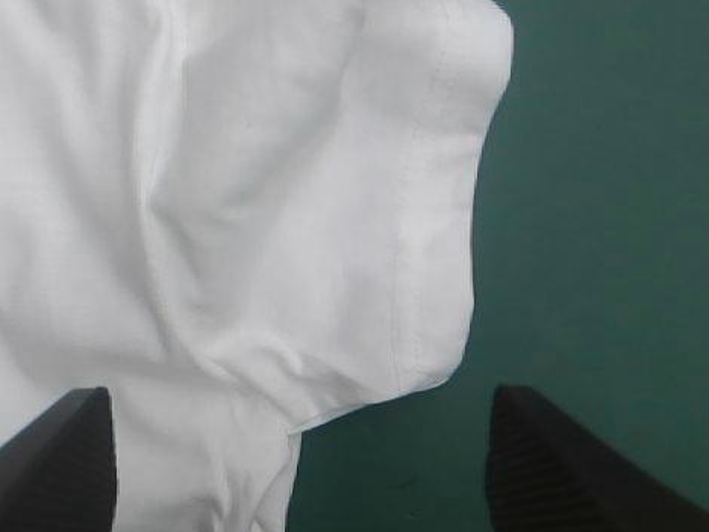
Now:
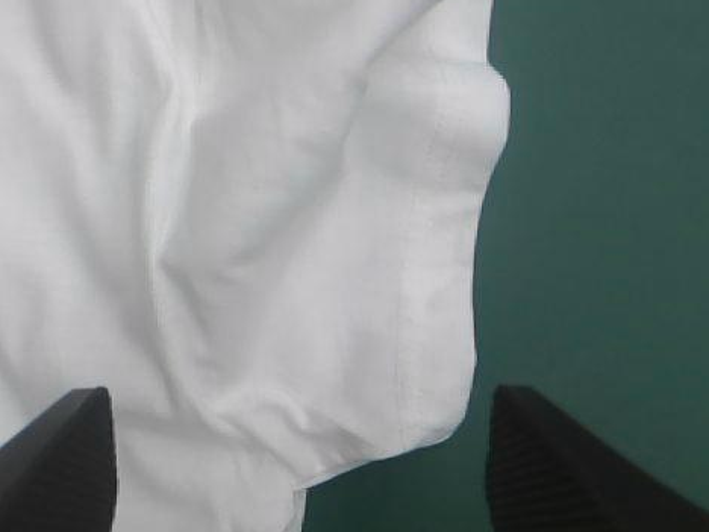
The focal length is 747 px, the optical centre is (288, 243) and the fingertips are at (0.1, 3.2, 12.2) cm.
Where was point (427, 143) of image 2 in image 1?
[426, 82]
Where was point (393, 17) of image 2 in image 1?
out of view
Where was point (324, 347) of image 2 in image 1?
[320, 292]
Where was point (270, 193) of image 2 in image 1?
[263, 131]
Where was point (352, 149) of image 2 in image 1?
[349, 86]
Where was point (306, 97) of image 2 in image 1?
[301, 31]
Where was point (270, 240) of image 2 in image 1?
[263, 180]
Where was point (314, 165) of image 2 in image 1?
[309, 103]
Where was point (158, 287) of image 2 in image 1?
[148, 229]
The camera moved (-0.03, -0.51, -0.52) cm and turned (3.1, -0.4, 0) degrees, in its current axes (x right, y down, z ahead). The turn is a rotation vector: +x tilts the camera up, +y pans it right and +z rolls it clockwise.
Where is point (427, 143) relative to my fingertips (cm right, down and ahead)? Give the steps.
Match in image 1: (426, 82)
Lens distortion: small
Corrected for the turn = (426, 82) rotated by (-3.1, 0.4, 0) degrees = (430, 124)
Parallax in y = 124 − 143 = -19 px
Pixels from centre = 124 − 243 = -119 px
Depth = (focal length × move down − pixels from centre × move ahead) / parallax = (747 × (-0.51) − (-119) × (-0.52)) / (-19) = (-380.97 − 61.88) / (-19) = -442.85 / (-19) = 23.3 cm
Right of the camera = (x − centre x) × depth / focal length = (427 − 288) × 23.3 / 747 = 4.3 cm
Down from the camera = (y − centre y) × depth / focal length = (143 − 243) × 23.3 / 747 = -3.1 cm
Offset = (right, down, depth) − fingertips = (4.3, -3.1, 23.3) − (0.1, 3.2, 12.2) = (4.2, -6.3, 11.1) cm
If I closed now, would that point be between the fingertips? no
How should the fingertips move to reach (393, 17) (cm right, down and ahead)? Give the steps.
Match in image 1: out of view, so can't triangulate
Depth ≈ 20.5 cm
Right of the camera = (x − centre x) × depth / focal length = (393 − 288) × 20.5 / 747 = 2.9 cm
Down from the camera = (y − centre y) × depth / focal length = (17 − 243) × 20.5 / 747 = -6.2 cm
Offset = (right, down, depth) − fingertips = (2.9, -6.2, 20.5) − (0.1, 3.2, 12.2) = (2.8, -9.4, 8.3) cm
If I closed now, would that point be between the fingertips? no
